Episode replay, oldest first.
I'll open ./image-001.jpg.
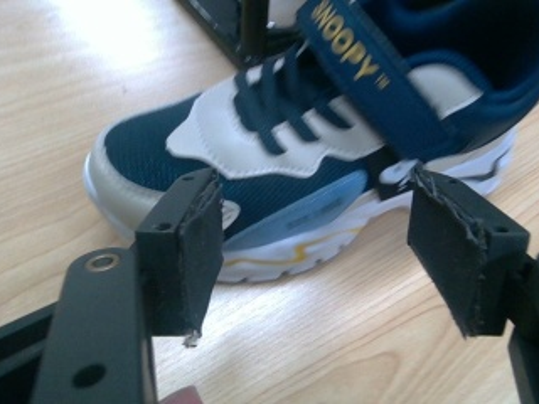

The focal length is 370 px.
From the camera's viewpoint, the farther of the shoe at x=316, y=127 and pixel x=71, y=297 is the shoe at x=316, y=127.
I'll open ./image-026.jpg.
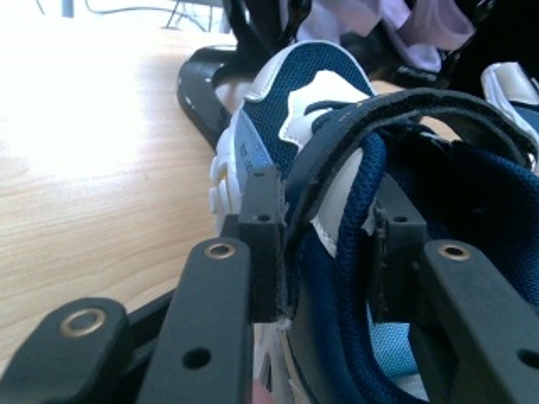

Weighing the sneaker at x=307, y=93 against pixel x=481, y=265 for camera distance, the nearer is pixel x=481, y=265.
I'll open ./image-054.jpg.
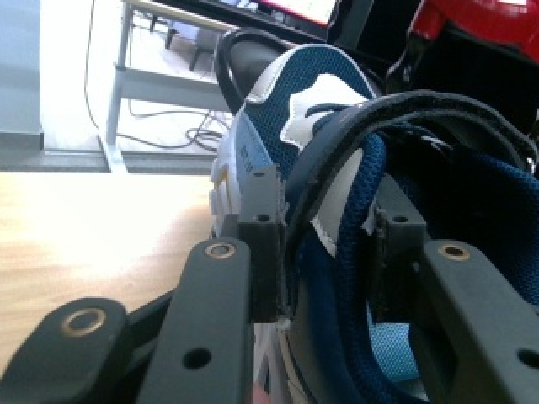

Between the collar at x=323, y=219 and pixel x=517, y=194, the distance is 60 mm.
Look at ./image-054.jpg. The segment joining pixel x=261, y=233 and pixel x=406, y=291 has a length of 36 mm.
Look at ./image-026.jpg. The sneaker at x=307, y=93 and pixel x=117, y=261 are 155 mm apart.
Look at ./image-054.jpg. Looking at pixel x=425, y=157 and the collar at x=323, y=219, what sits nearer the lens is the collar at x=323, y=219.
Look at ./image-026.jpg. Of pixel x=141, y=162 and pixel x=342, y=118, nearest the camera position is pixel x=342, y=118.
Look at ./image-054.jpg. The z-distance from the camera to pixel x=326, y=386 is 92 mm.
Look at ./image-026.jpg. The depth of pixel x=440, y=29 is 338 mm.
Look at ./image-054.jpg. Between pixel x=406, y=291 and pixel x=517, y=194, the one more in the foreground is pixel x=406, y=291.
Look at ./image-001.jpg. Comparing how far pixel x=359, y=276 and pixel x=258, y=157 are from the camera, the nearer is pixel x=258, y=157.
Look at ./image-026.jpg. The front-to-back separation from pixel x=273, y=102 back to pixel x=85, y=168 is 116 mm.
